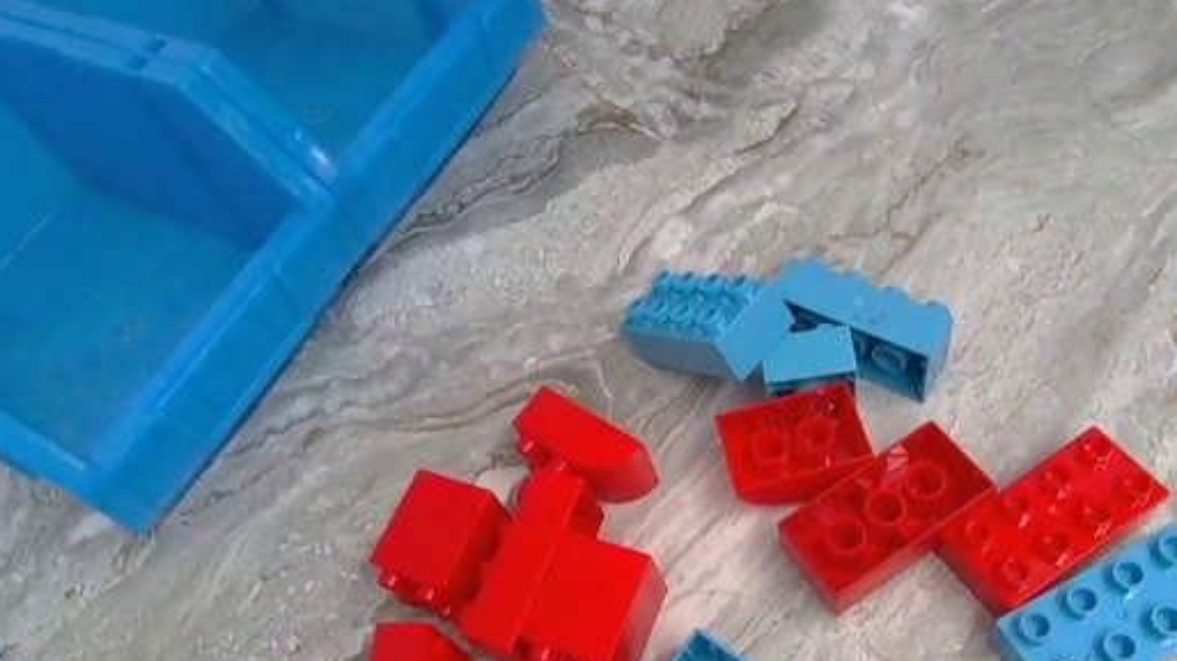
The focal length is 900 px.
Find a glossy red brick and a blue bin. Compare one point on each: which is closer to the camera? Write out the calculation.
Glossy red brick: at (1035, 531), depth ≈ 28.0 cm
Blue bin: at (164, 106), depth ≈ 35.3 cm
Compare the depths: 28.0 < 35.3
Closer: glossy red brick
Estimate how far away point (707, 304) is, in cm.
32.3
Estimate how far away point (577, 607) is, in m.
0.287
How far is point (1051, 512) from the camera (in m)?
0.281
